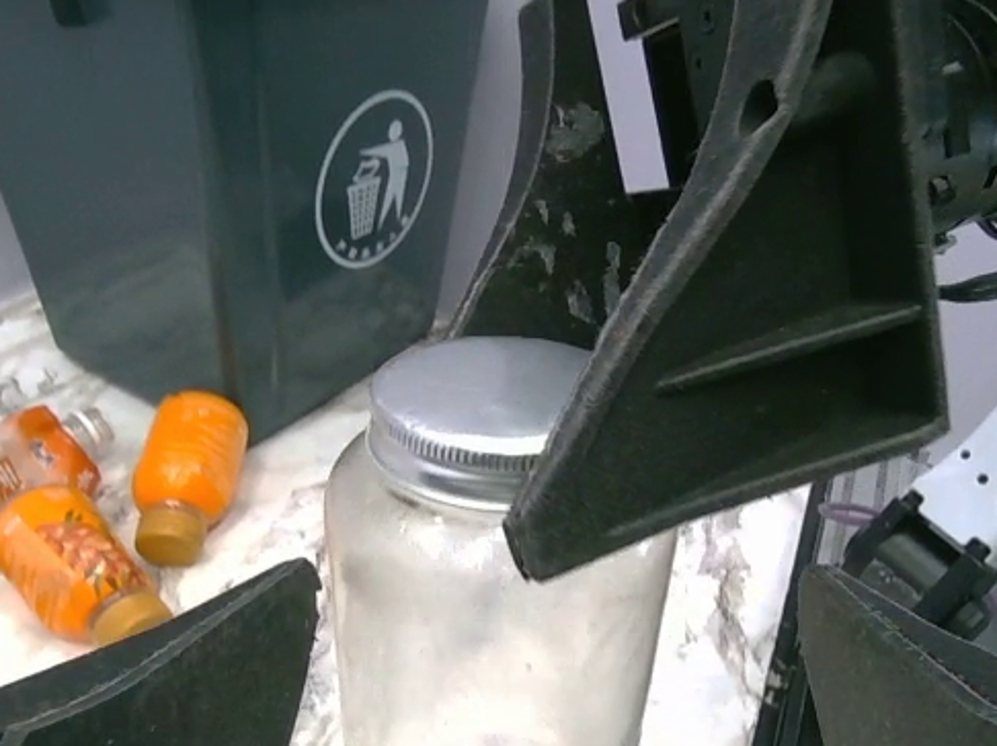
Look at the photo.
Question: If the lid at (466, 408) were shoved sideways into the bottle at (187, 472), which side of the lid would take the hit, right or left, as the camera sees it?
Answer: left

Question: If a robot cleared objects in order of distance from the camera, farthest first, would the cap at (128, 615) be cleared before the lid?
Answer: yes

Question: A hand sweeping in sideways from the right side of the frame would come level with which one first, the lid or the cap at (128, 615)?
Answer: the lid

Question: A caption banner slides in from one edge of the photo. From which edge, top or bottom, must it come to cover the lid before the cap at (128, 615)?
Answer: top

